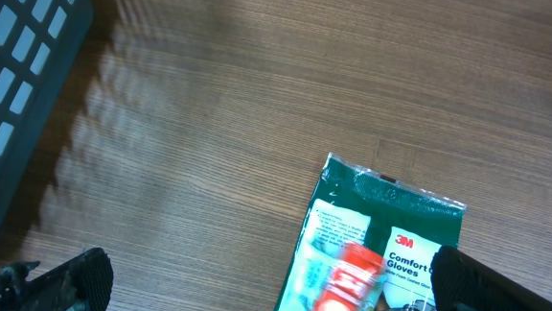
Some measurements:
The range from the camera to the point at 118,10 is 33.1 centimeters.
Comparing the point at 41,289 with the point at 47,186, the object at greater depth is the point at 47,186.
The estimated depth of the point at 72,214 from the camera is 27.9 centimeters.
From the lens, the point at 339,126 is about 31.0 centimeters away.
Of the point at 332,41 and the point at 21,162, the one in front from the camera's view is the point at 21,162.
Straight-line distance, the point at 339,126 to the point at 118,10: 26.6 centimeters.
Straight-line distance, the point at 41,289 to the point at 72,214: 24.9 centimeters.
